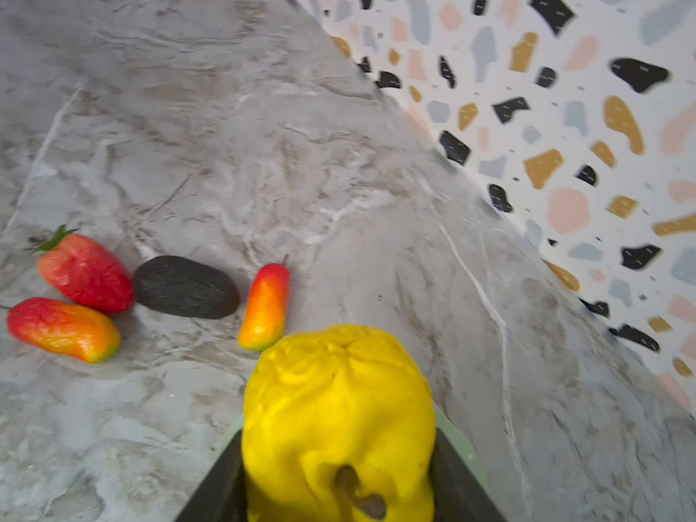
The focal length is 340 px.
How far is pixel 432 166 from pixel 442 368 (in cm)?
27.0

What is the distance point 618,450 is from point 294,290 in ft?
1.322

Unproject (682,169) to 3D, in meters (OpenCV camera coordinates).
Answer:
(0.342, -0.088, 0.352)

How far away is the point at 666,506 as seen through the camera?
0.383m

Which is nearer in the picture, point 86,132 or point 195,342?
point 195,342

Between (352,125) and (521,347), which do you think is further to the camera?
(352,125)

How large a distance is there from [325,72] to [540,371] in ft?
1.595

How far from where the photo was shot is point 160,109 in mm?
404

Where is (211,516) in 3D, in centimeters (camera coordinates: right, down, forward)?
(-2.7, 4.7, 6.6)

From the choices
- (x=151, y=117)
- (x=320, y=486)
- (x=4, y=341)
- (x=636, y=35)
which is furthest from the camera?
(x=151, y=117)

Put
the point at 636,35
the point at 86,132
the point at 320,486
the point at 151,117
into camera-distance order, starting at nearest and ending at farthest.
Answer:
the point at 320,486
the point at 636,35
the point at 86,132
the point at 151,117

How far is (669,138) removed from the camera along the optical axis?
0.347 m

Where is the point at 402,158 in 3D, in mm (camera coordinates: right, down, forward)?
(78, -140, 486)

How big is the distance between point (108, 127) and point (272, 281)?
264 millimetres

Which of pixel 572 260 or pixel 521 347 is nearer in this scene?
pixel 521 347

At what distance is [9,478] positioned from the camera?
242 millimetres

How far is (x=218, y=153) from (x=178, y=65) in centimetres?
14.7

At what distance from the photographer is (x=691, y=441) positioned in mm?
428

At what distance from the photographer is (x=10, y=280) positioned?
29.1cm

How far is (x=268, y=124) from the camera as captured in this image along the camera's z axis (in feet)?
1.451

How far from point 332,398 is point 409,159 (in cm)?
45.0

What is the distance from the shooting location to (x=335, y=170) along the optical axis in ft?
1.453

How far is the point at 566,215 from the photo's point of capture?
454 millimetres
